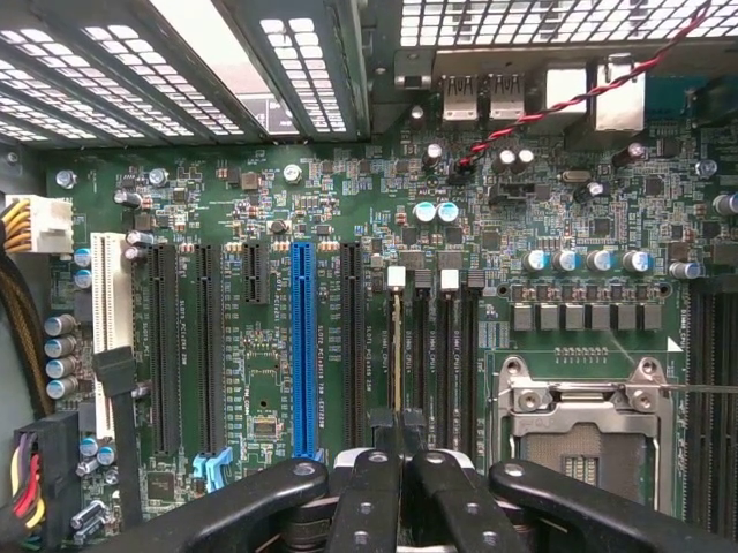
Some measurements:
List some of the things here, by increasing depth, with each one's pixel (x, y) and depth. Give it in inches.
black cable connector: [460, 173], 7.1 in
black cable connector: [115, 369], 7.1 in
white power connector: [51, 220], 7.3 in
black cable connector: [57, 436], 7.5 in
green computer motherboard: [285, 295], 7.8 in

